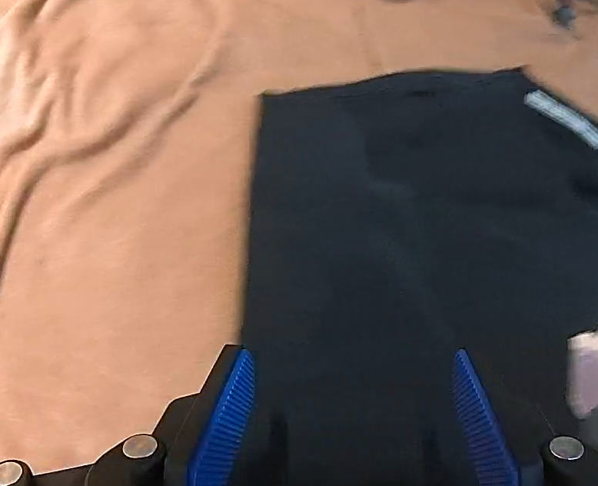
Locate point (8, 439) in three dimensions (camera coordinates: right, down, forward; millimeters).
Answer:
(-118, 78, 151)

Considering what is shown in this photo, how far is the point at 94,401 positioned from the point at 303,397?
0.085 metres

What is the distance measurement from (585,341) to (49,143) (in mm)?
308

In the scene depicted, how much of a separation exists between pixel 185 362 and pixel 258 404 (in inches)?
1.35

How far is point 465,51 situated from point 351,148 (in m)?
0.124

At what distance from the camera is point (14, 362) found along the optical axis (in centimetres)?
16.6

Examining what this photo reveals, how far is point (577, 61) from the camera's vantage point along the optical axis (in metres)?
0.319

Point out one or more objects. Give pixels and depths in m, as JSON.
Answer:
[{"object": "tan blanket", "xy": [0, 160], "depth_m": 0.202}]

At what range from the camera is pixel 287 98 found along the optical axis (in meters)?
0.249

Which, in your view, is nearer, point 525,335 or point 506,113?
point 525,335

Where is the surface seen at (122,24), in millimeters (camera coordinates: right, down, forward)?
(-105, -124, 241)

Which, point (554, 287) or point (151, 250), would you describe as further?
point (554, 287)

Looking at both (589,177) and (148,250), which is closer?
(148,250)

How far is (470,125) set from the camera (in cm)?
26.2

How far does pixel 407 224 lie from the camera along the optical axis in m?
0.230

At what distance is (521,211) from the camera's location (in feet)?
0.849

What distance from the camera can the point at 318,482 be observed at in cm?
16.7

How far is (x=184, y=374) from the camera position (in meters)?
0.184
